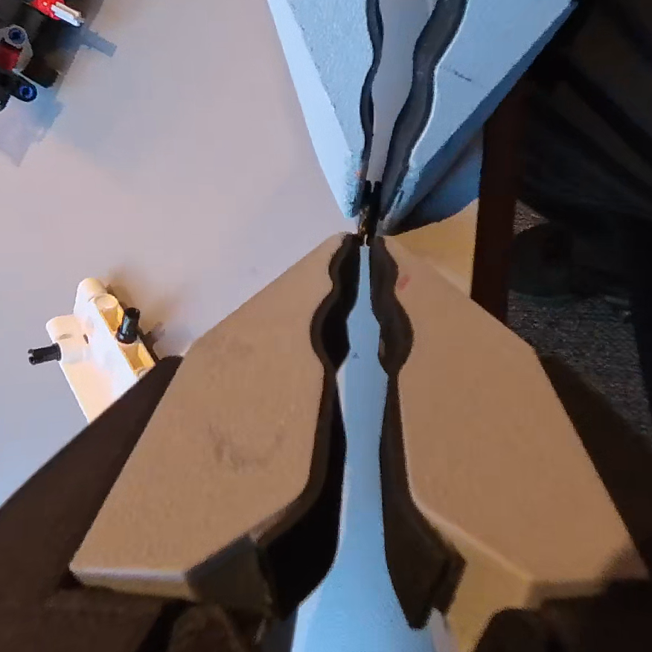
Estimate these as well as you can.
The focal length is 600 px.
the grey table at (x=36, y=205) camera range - 23.6 centimetres
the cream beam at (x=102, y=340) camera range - 18.5 centimetres
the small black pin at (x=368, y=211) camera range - 14.9 centimetres
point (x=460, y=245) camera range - 14.3 centimetres
